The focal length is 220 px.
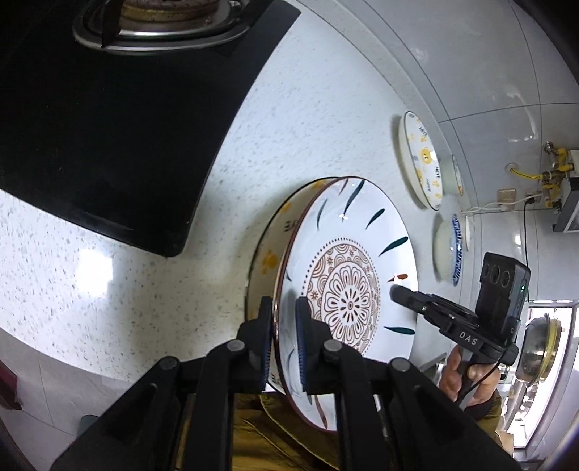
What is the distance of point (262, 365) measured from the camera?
0.229ft

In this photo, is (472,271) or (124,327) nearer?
(124,327)

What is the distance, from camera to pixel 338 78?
0.798 feet

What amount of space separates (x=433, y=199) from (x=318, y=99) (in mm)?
324

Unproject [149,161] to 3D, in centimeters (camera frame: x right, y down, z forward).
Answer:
(-8.9, -5.3, 11.8)

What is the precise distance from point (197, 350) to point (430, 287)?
1.555 feet

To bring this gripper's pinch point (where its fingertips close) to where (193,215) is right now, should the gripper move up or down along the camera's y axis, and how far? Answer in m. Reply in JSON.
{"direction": "up", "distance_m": 0.053}

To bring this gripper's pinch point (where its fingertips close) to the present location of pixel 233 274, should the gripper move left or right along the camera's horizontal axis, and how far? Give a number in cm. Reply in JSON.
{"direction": "left", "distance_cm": 3.8}

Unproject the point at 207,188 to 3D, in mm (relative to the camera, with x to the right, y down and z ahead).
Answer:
(-55, -38, 147)

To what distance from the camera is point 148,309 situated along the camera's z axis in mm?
121

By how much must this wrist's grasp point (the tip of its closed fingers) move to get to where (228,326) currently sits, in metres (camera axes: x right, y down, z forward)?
(-0.042, 0.028, 0.023)

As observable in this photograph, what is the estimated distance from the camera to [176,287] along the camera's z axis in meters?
0.133

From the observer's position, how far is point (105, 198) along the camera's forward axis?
102 mm

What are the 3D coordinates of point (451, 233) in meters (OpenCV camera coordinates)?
(0.350, -0.020, 0.375)

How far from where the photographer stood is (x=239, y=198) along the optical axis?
0.531 feet

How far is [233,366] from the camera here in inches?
2.64

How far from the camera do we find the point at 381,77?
1.089ft

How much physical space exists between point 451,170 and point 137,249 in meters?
0.624

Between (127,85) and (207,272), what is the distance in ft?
0.516

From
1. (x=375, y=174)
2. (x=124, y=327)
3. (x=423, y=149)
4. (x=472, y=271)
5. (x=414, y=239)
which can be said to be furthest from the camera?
(x=472, y=271)

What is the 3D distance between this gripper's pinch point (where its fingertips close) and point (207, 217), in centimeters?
7.7

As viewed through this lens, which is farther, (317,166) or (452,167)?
(452,167)

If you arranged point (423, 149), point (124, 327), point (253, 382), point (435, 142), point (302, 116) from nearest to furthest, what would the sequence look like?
point (253, 382)
point (124, 327)
point (302, 116)
point (423, 149)
point (435, 142)

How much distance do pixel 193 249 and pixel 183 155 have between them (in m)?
0.065

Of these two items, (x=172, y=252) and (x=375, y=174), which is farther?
(x=375, y=174)

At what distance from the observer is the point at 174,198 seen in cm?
13.0

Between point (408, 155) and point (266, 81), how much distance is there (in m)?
0.244
